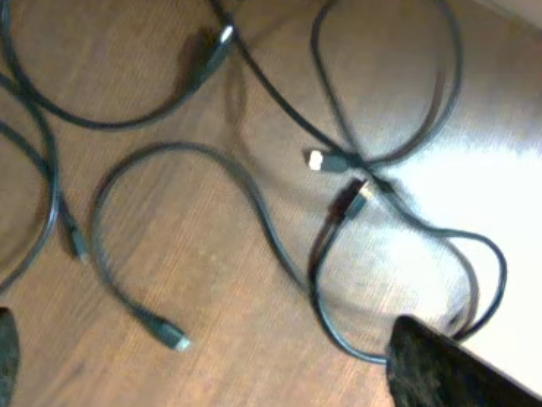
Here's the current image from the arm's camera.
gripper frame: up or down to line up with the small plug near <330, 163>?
down

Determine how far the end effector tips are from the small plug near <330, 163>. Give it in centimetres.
28.3

